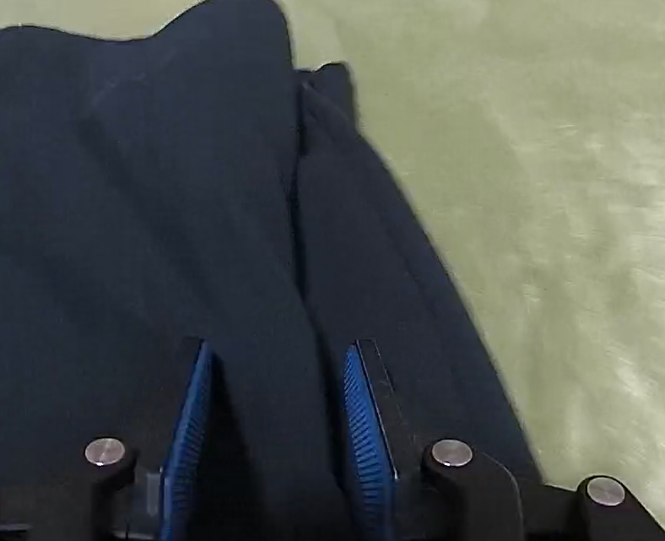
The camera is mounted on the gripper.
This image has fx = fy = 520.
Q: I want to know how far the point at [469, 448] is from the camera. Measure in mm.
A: Roughly 83 millimetres from the viewpoint.
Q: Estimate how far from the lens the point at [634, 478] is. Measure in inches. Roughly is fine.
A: 6 inches, roughly.
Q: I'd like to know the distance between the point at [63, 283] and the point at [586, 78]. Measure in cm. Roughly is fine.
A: That's roughly 25 centimetres.
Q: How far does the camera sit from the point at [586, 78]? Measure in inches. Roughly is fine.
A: 9 inches.
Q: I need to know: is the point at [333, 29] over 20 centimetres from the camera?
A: Yes.
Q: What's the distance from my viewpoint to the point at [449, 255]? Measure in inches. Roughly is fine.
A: Close to 8 inches.
